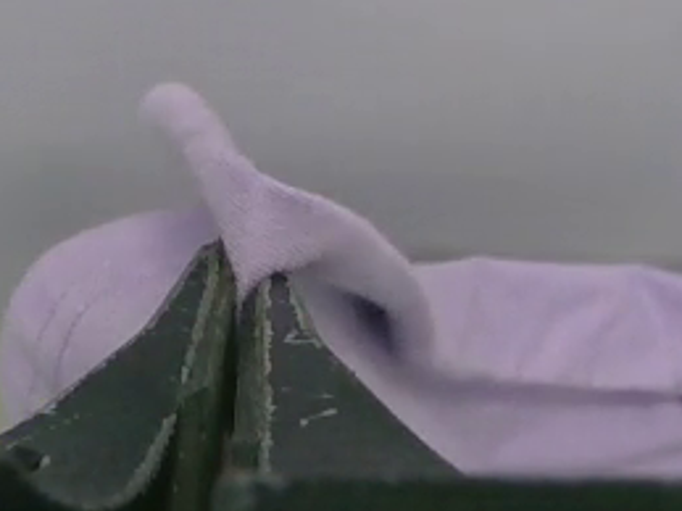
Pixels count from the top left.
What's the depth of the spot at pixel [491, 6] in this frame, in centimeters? About 34.7 centimeters.
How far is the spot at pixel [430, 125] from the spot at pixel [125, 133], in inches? About 4.8 inches.
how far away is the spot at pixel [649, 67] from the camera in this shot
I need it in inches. About 16.2 inches.
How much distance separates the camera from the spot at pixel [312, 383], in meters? About 0.096 meters.
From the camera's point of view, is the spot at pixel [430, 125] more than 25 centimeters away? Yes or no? Yes.
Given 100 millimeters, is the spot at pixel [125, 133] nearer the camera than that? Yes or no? No.
